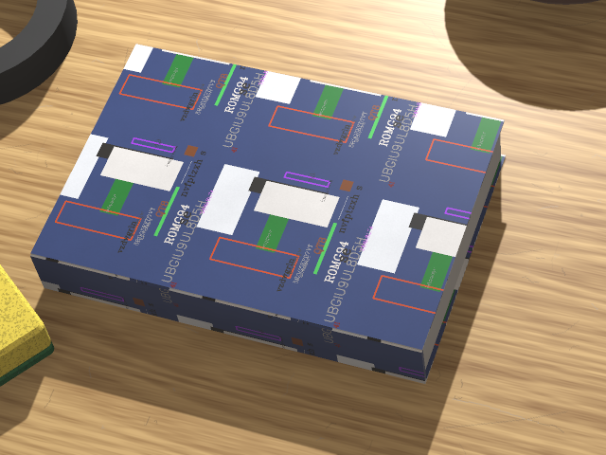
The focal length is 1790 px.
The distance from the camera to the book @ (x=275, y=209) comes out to 874 mm.
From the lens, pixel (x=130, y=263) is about 866 mm away.
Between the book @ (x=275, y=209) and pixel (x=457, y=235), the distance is 91 mm.
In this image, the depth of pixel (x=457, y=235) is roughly 853 mm.
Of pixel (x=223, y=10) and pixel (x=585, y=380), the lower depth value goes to pixel (x=585, y=380).
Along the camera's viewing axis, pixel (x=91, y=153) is 906 mm out.
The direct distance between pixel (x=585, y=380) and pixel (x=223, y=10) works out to 302 mm.
